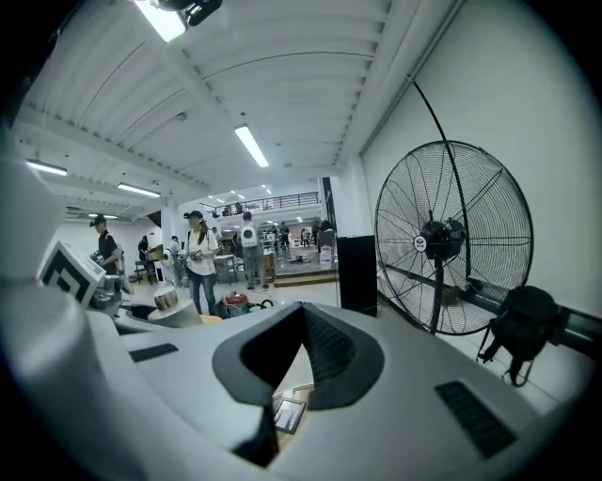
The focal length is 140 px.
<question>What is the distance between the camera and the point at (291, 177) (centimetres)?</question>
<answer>371.9 centimetres</answer>
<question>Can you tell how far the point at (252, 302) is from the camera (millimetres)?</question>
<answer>2381 millimetres</answer>
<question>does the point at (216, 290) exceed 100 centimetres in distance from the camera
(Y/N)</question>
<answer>Y</answer>
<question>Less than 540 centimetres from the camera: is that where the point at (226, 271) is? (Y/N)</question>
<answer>Y</answer>
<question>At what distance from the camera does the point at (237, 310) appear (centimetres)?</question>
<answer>161.7 centimetres</answer>
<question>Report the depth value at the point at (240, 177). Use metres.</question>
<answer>3.564 metres</answer>
